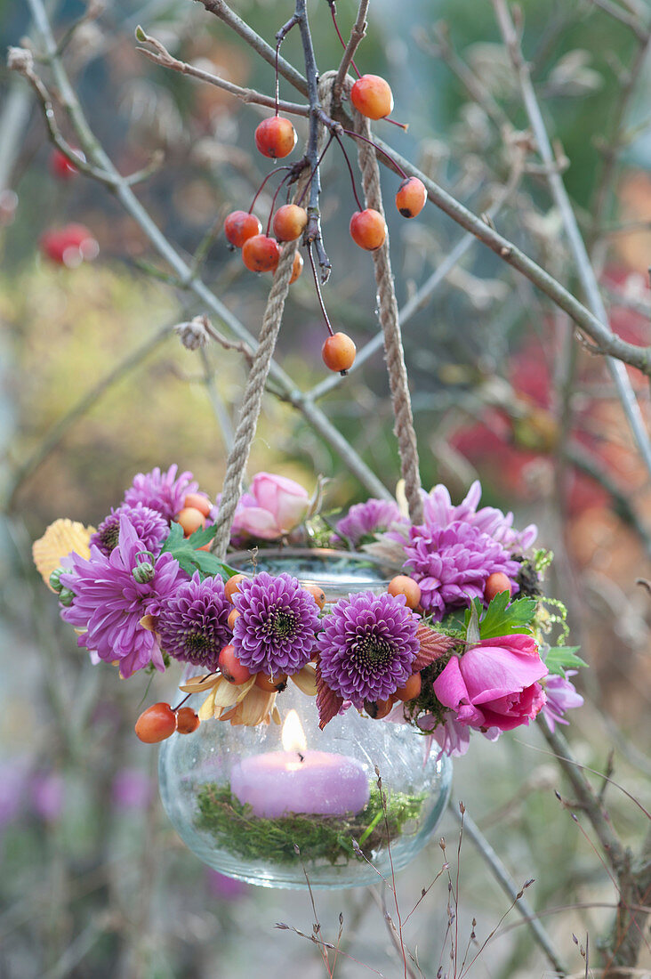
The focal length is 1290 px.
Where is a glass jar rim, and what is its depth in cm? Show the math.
Location: (324, 558)
Endpoints: (229, 554), (398, 571)
Size in pixels = √((398 - 229)² + (571 - 554)²) = 170 px
True size ≈ 7.7 cm
Depth = focal length × true size / size in pixels = 1290 × 7.7 / 170 = 58.4 cm
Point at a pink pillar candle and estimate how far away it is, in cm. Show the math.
Location: (301, 783)
Endpoints: (231, 781), (368, 786)
Size in pixels = √((368 - 231)² + (786 - 781)²) = 137 px
True size ≈ 5.4 cm
Depth = focal length × true size / size in pixels = 1290 × 5.4 / 137 = 50.8 cm
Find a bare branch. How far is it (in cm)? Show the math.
Location: (211, 77)
Endpoints: (136, 36), (309, 115)
Size in pixels = √((309 - 136)² + (115 - 36)²) = 190 px
True size ≈ 7.4 cm
Depth = focal length × true size / size in pixels = 1290 × 7.4 / 190 = 50.2 cm
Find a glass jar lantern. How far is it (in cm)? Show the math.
Location: (305, 774)
Endpoints: (279, 886), (361, 554)
Size in pixels = √((361 - 279)² + (886 - 554)²) = 342 px
True size ≈ 13.8 cm
Depth = focal length × true size / size in pixels = 1290 × 13.8 / 342 = 52.1 cm
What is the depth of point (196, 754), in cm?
53.3
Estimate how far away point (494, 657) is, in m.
0.48
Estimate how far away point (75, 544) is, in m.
0.56
